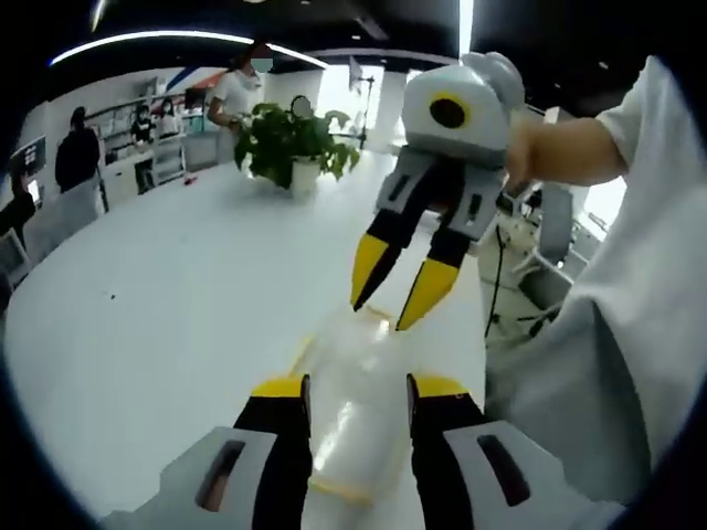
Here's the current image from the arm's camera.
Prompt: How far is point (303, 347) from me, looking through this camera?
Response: 269 millimetres

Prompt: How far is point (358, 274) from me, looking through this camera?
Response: 159 millimetres

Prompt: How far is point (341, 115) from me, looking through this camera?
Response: 596 millimetres

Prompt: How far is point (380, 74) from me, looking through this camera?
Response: 4090 millimetres

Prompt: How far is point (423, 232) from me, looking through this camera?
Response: 587 millimetres

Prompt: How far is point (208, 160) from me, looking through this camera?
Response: 2258 millimetres

